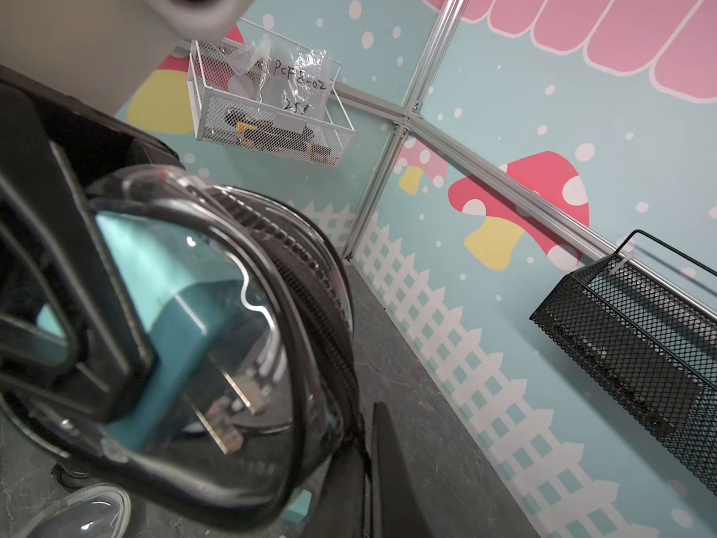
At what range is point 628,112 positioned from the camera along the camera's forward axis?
1.483ft

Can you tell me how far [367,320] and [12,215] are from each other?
2.391 feet

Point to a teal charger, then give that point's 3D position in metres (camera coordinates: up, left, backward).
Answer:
[182,321], at (-0.010, 0.038, -0.065)

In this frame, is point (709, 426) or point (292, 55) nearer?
point (709, 426)

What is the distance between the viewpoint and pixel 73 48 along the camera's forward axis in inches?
3.59

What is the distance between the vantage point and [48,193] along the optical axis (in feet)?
0.222

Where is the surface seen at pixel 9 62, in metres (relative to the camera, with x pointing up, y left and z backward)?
(0.056, 0.102, -0.087)

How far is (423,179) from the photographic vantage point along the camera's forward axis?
0.762 metres

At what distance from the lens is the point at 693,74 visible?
15.62 inches

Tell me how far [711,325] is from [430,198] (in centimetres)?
51.4

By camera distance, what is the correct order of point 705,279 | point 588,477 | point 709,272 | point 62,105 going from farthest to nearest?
point 588,477, point 705,279, point 709,272, point 62,105

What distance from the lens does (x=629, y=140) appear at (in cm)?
45.3

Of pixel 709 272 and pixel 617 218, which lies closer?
pixel 709 272

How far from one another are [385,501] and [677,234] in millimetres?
579

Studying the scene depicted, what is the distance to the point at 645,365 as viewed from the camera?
13.16 inches

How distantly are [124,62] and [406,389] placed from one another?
0.666m

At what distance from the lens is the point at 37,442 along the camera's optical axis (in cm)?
8.3

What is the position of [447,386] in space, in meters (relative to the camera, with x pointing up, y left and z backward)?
(-0.265, -0.217, -0.737)
